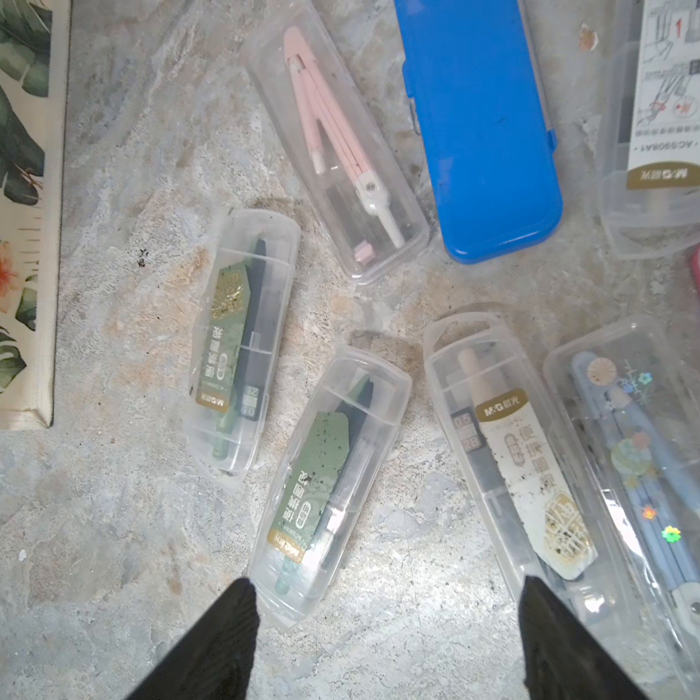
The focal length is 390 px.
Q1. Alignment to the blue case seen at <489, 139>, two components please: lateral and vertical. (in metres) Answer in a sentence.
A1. Shift it 0.046 metres to the right and 0.095 metres up.

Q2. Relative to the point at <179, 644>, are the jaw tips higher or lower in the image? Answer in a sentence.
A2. In the image, the jaw tips appear higher than the point at <179, 644>.

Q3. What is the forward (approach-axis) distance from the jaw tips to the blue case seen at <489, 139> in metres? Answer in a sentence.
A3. That'd be 0.135 metres.

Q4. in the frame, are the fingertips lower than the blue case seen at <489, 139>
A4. Yes.

